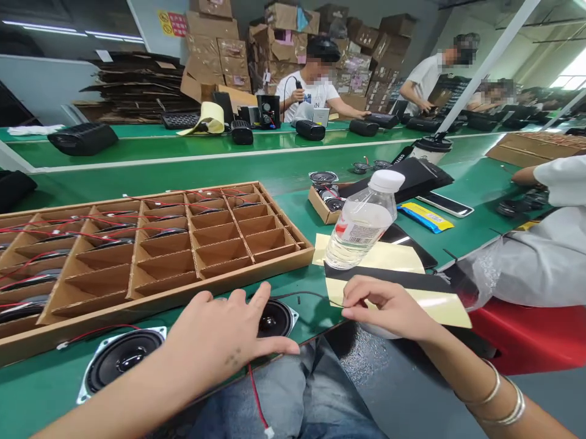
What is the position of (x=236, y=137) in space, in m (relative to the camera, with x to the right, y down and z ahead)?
(-0.261, -0.511, 0.902)

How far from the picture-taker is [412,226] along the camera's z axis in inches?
18.47

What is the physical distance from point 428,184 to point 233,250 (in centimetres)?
39.8

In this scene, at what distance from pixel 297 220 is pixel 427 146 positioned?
1.444 ft

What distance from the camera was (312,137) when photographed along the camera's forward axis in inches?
41.18

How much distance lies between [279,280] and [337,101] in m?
1.940

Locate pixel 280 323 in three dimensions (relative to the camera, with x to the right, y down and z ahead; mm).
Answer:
(-15, 172, 236)

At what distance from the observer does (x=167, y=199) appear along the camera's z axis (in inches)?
15.14

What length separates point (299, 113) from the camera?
1.313 metres

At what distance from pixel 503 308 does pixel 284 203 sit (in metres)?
0.785

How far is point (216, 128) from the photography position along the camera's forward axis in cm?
105.3

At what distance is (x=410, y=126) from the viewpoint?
1.610 metres

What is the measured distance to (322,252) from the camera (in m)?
0.367

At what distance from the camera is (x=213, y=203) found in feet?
1.287

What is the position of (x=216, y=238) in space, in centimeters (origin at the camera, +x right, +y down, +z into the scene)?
(-13.6, 4.6, 34.6)

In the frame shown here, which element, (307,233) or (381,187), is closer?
(381,187)

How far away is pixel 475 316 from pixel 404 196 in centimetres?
57.1

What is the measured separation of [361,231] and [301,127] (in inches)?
45.29

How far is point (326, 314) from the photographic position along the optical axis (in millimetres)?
269
